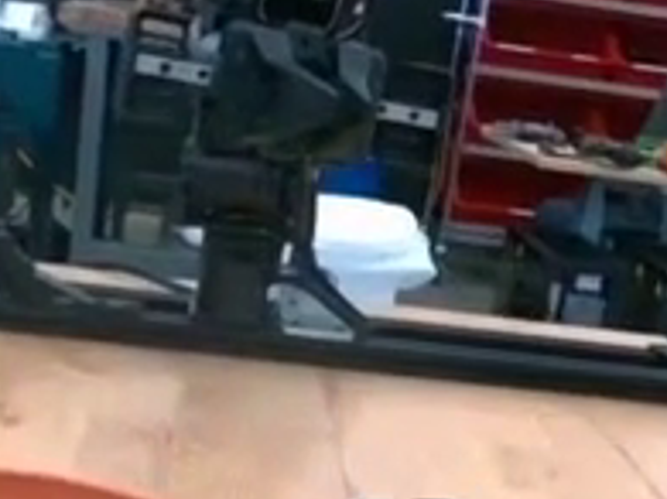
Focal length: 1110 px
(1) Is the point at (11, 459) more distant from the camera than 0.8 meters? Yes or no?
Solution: no
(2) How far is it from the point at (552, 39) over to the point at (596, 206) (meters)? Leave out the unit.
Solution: 0.9
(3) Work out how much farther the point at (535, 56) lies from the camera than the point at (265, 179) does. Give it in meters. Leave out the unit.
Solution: 3.3
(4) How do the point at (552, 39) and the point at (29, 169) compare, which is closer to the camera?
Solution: point at (29, 169)
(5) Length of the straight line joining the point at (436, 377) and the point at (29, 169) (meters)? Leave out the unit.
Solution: 2.0
